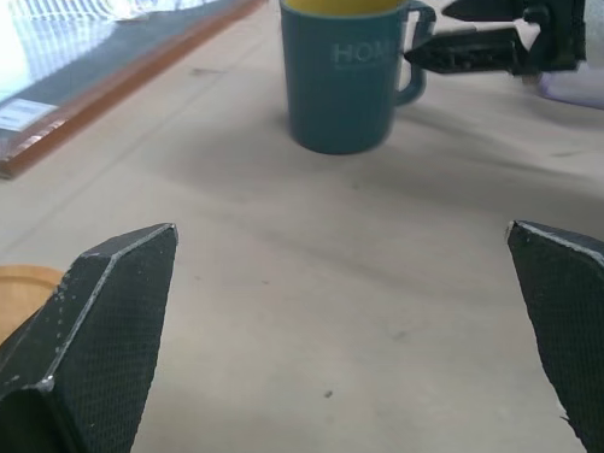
- the mug at pixel <346, 63> depth: 26.7 centimetres
- the spot at pixel <549, 75> depth: 35.6 centimetres
- the spot at pixel <402, 168> depth: 29.9 centimetres
- the spot at pixel <570, 311> depth: 7.9 centimetres
